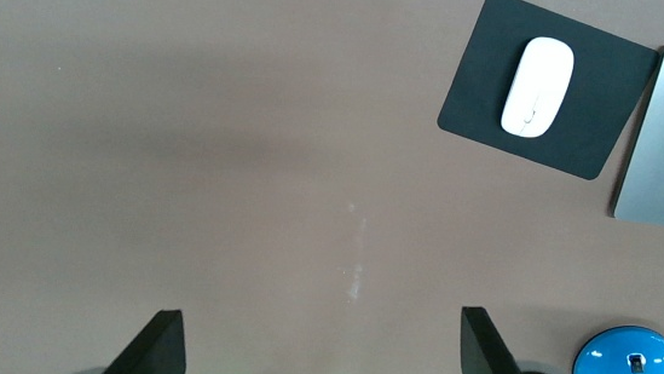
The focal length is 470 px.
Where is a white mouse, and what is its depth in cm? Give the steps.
Location: (542, 76)
Endpoints: (522, 136), (555, 38)
Size in the image = √((555 − 522)² + (136 − 38)²) = 103 px
Physical size ≈ 11.1 cm
Distance from the camera = focal length × physical size ÷ size in the image = 470 × 11.1 ÷ 103 = 50.7 cm
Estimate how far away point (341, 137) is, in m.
0.55
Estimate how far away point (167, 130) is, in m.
0.56
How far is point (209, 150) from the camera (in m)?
0.56
